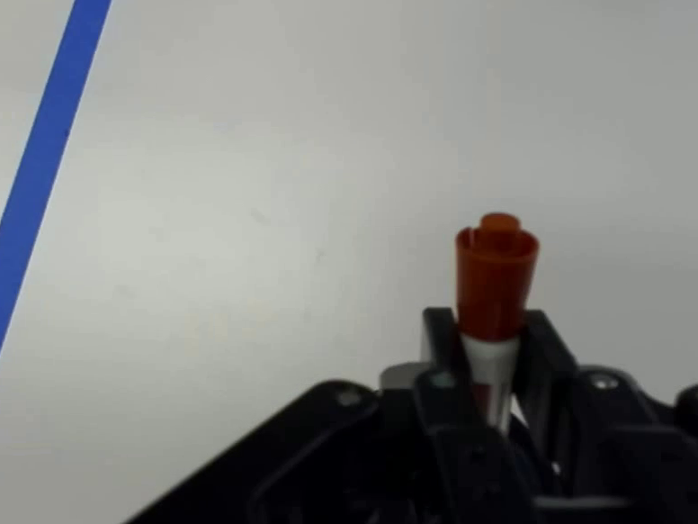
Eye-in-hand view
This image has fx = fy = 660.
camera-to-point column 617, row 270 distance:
35.8 cm
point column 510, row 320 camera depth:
15.2 cm
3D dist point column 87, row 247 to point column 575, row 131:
28.8 cm
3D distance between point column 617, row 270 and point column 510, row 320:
23.3 cm
